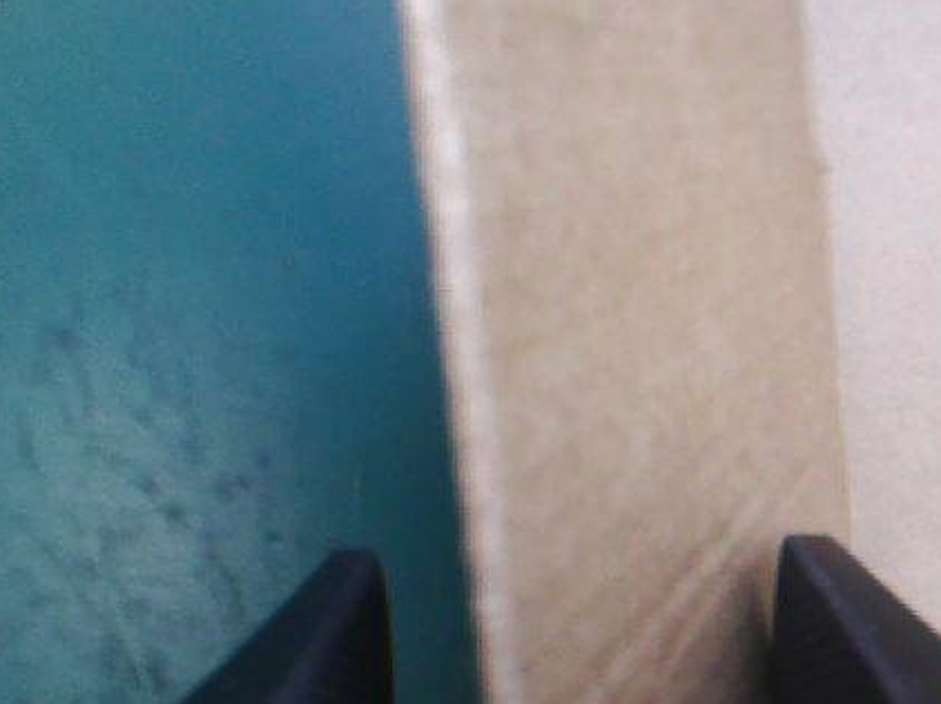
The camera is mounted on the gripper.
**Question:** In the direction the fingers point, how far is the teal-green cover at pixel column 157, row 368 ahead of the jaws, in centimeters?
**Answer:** 7.0 cm

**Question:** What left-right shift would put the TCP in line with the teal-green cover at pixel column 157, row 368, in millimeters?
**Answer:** Left: 70 mm

